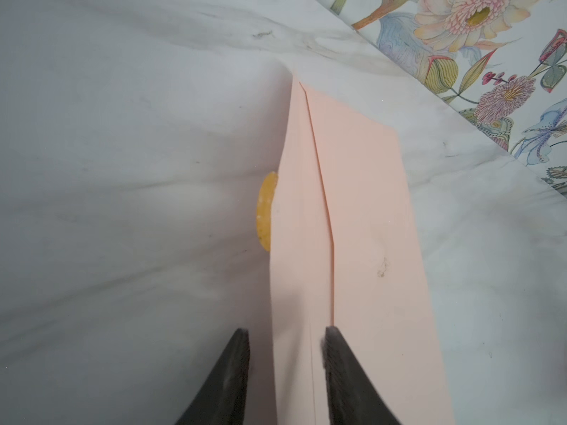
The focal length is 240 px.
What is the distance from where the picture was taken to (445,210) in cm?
22.8

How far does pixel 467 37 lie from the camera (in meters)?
0.291

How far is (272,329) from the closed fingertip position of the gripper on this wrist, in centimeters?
1.4

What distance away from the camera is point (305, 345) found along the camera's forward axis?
111 millimetres

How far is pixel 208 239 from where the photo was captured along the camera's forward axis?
10.6cm

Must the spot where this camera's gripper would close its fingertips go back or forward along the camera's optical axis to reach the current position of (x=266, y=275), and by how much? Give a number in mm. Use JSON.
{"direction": "forward", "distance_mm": 18}

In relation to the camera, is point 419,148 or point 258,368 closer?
point 258,368

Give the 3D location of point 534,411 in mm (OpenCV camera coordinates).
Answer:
(219, 163, 206)

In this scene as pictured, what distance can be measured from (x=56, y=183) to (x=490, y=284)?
0.327 metres

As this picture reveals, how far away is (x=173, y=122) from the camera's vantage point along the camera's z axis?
0.368ft

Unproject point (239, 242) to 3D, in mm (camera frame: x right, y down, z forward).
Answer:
(-21, 13, 112)

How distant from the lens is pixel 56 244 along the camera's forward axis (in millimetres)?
80

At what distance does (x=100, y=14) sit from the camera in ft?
0.357

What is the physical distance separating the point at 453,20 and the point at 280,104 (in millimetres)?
281

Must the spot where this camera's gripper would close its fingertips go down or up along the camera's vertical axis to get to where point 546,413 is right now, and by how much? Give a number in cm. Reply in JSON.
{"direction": "down", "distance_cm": 12.4}

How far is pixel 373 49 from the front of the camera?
0.808 feet

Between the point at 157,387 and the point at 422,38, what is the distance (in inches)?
15.70

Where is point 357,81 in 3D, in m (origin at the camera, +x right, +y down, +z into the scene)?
(0.066, -0.110, 0.210)

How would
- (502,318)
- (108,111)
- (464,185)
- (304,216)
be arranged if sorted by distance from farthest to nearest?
(464,185), (502,318), (304,216), (108,111)

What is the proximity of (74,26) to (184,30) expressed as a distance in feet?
0.158

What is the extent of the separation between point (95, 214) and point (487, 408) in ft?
0.885

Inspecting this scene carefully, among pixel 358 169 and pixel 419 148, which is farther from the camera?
pixel 419 148

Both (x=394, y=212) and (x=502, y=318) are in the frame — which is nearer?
(x=394, y=212)

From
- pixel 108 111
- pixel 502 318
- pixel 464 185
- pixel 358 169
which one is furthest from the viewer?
pixel 464 185

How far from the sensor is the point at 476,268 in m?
0.226

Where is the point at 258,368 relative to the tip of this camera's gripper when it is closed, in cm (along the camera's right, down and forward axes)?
(-1.3, 1.3, 0.5)

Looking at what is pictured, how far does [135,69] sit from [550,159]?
0.795m
